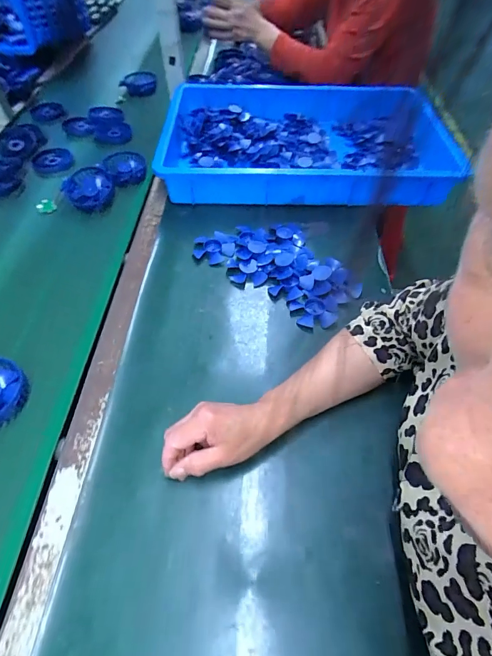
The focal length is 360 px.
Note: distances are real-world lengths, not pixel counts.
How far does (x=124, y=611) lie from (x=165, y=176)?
0.607 meters

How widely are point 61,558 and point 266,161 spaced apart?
0.744 metres

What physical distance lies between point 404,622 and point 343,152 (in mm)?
793

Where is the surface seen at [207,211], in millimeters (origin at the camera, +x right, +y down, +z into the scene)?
(-72, -219, 673)

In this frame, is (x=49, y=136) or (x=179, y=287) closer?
(x=179, y=287)

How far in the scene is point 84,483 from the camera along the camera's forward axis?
1.288ft

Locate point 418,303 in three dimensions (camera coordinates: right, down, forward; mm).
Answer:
(192, -28, 398)

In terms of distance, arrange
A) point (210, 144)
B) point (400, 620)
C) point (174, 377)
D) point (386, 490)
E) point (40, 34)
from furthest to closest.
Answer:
point (40, 34), point (210, 144), point (174, 377), point (386, 490), point (400, 620)

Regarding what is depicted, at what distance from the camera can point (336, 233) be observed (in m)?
0.680

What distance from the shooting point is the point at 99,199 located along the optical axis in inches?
26.27

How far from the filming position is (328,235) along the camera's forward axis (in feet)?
2.216

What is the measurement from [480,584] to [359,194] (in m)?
0.587

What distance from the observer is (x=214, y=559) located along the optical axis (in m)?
0.355

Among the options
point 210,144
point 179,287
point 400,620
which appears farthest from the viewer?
point 210,144

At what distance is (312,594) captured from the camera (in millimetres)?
340

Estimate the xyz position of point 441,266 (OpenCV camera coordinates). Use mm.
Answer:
(646, -204, 1181)

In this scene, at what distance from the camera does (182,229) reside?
25.55 inches

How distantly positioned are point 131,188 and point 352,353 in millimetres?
554

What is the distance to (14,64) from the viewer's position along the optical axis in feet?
3.345

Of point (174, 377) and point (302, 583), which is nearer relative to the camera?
point (302, 583)

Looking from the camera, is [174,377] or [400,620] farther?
[174,377]

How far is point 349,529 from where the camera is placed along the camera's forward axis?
0.372 meters

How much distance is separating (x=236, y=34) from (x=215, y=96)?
11.45 inches
